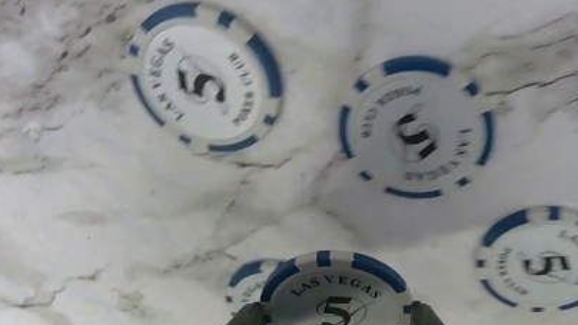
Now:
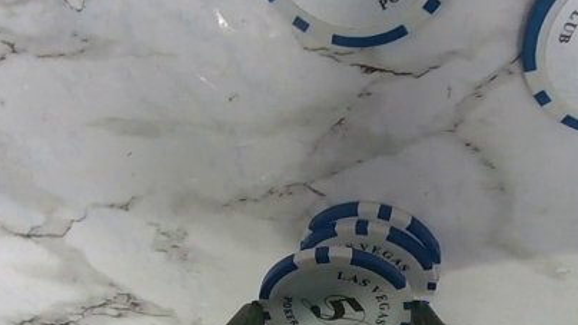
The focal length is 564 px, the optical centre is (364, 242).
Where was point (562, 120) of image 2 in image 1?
[386, 190]
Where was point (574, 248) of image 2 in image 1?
[434, 285]
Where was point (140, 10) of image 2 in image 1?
[78, 137]
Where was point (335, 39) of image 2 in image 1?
[211, 147]
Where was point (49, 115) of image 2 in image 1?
[26, 213]
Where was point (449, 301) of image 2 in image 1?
out of view
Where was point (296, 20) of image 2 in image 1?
[181, 137]
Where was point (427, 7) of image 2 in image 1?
[266, 121]
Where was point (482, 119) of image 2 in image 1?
[332, 194]
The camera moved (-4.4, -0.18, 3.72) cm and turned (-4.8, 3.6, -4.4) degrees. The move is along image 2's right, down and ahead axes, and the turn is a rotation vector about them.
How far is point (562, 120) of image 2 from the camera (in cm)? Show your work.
Match in image 1: (386, 190)
Lens distortion: small
With the camera's turn undone = (386, 190) rotated by (4.8, -3.6, 4.4) degrees = (356, 142)
Disparity in x = 356 - 562 = -206 px
Pixels from centre = 356 - 364 = -8 px
Depth = (focal length × move right - pixels from centre × move ahead) / disparity = (564 × (-4.4) - (-8) × 3.72) / (-206) = (-2481.6 - (-29.76)) / (-206) = -2451.84 / (-206) = 11.9 cm
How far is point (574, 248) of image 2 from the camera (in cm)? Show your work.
Match in image 1: (434, 285)
Lens distortion: small
With the camera's turn undone = (434, 285) rotated by (4.8, -3.6, 4.4) degrees = (396, 241)
Disparity in x = 396 - 574 = -178 px
Pixels from centre = 396 - 364 = 32 px
Depth = (focal length × move right - pixels from centre × move ahead) / disparity = (564 × (-4.4) - 32 × 3.72) / (-178) = (-2481.6 - 119.04) / (-178) = -2600.64 / (-178) = 14.6 cm
